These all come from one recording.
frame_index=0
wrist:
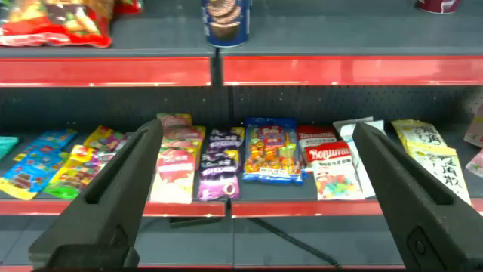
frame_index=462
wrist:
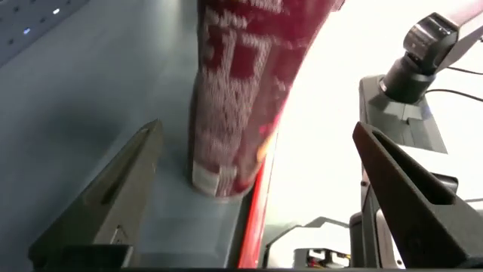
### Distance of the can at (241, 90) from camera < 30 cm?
Yes.

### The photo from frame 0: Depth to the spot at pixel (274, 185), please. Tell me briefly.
I'd say 65.6 cm.

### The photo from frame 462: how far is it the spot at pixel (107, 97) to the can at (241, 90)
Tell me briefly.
Roughly 20.6 cm in a straight line.

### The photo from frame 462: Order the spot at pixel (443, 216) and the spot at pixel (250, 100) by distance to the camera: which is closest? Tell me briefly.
I'd say the spot at pixel (443, 216).

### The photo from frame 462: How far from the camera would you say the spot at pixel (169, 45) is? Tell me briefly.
It's roughly 33.8 cm from the lens.

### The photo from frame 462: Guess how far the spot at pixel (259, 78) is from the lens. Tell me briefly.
Estimated at 11.4 cm.

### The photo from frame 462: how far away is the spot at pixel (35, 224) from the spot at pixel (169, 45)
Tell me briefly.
About 25.2 cm, straight-line.

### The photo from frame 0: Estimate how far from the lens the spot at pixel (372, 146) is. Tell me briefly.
It's about 11.1 cm away.

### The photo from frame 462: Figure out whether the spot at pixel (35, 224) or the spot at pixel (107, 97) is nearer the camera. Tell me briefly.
The spot at pixel (35, 224), I think.

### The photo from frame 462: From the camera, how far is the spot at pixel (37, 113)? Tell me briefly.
Approximately 24.0 cm.

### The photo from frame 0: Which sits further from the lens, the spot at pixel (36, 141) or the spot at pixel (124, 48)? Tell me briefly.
Looks like the spot at pixel (36, 141).

